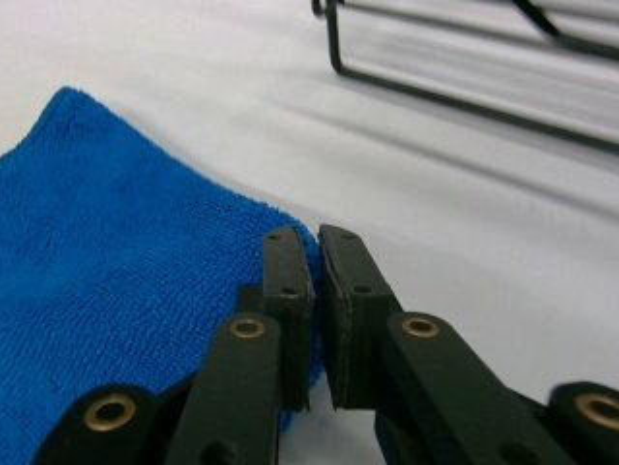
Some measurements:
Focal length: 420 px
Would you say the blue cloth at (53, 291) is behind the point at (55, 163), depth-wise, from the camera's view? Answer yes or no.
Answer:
no
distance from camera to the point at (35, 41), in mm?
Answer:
225 millimeters or so.
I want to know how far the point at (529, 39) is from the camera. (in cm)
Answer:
18.5 centimeters from the camera.
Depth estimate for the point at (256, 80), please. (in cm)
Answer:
It's about 18.9 centimeters away.
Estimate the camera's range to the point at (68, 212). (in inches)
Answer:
About 5.3 inches.
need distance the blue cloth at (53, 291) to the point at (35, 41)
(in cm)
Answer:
Close to 18.8 centimeters.
